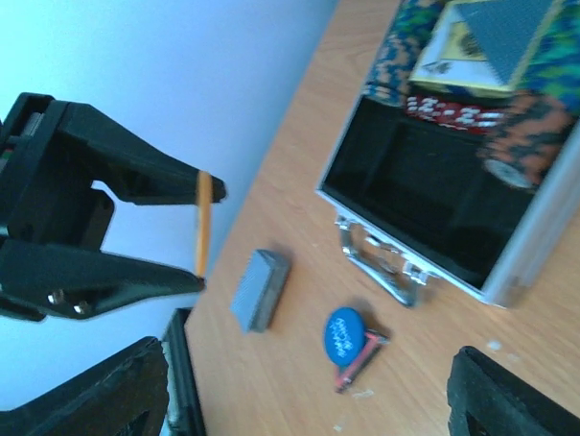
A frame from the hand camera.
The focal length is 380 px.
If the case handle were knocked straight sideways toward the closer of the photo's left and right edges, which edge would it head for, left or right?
Right.
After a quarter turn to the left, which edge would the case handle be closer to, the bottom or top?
Top.
